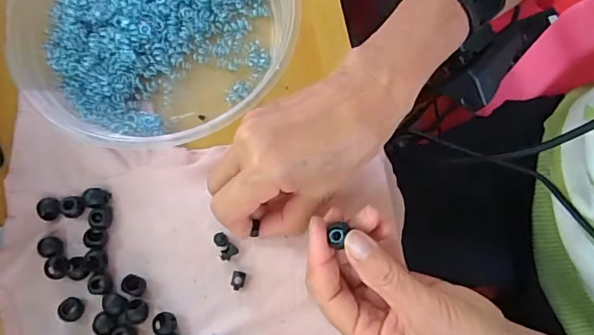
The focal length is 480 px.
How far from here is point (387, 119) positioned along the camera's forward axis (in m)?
0.28

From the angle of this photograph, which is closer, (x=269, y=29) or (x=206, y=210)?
(x=206, y=210)

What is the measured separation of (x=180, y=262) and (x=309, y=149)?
131 millimetres

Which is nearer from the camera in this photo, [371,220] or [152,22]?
[371,220]

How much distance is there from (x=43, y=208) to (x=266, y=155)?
0.17 m

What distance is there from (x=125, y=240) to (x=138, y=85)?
4.48 inches

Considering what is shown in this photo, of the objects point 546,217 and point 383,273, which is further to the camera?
point 546,217

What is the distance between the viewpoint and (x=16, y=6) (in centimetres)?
35.2

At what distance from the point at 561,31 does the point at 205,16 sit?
321 mm

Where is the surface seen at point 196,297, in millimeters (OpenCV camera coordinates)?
(-67, 87, 324)

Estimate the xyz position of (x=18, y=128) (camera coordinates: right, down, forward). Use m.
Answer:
(-0.203, -0.029, 0.352)

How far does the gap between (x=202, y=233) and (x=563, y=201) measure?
0.925ft

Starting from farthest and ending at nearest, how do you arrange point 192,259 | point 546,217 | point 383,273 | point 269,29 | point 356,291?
point 546,217 → point 269,29 → point 192,259 → point 356,291 → point 383,273

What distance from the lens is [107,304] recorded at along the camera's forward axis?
1.026 feet

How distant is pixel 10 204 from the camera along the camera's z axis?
34.0cm

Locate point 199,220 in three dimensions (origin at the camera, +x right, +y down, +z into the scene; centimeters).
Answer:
(-6.8, 3.7, 33.7)

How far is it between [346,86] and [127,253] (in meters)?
0.19

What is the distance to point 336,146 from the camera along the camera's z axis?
0.27 meters

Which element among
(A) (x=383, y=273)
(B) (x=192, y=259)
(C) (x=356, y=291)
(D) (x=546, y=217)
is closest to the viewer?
(A) (x=383, y=273)

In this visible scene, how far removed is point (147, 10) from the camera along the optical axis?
1.180 ft

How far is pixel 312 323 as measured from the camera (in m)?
0.32

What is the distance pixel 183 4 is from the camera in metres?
0.37

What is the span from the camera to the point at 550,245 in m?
0.43
